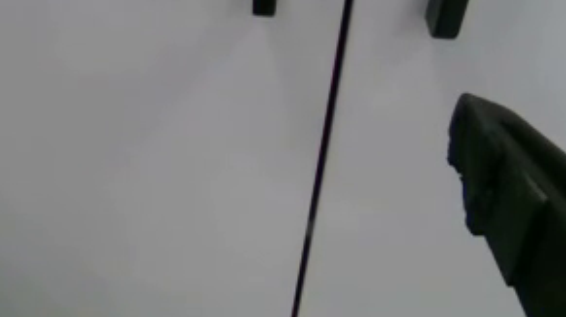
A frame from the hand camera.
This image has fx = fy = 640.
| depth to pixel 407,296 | 18 inches |
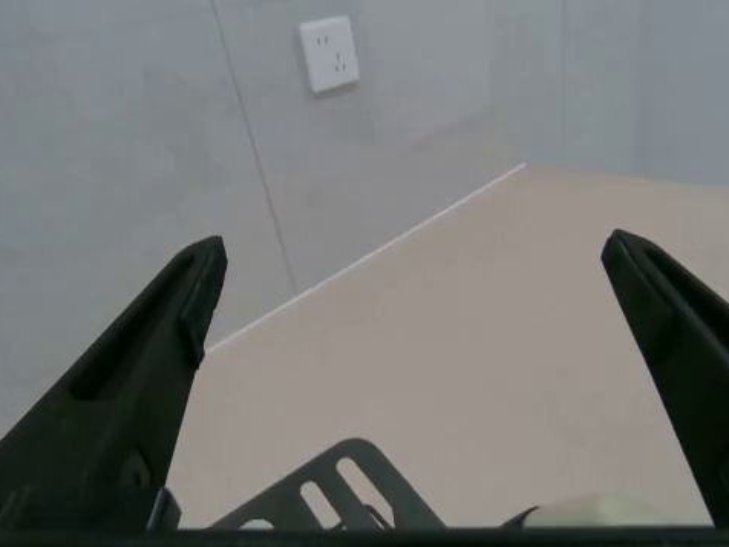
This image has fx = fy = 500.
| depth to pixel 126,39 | 19 inches |
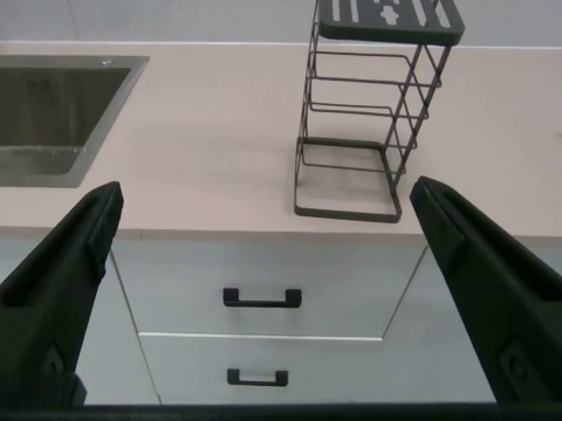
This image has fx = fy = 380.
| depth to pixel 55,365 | 3 inches |
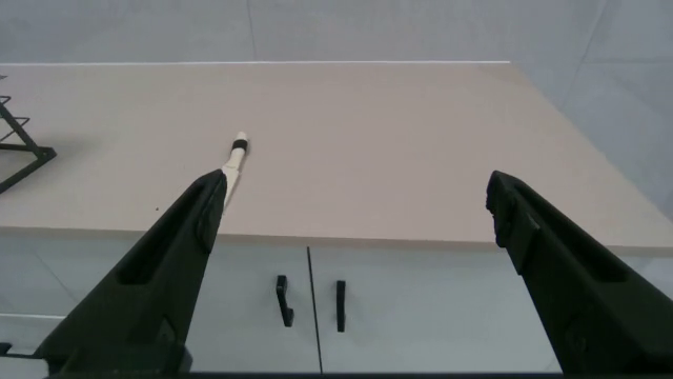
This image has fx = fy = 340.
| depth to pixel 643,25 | 31 inches |
